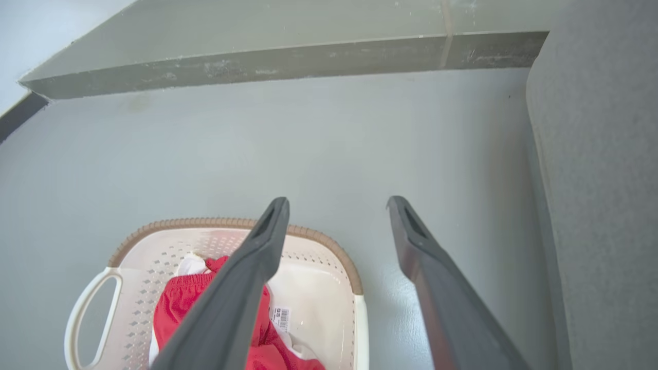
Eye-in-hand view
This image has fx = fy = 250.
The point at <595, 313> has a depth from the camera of 7 in.
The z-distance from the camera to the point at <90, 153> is 21 in.
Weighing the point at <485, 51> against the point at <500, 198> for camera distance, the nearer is the point at <500, 198>.
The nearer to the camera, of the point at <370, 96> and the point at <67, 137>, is the point at <370, 96>.
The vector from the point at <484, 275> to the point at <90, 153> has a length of 31 in.
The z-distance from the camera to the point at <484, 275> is 13 in.
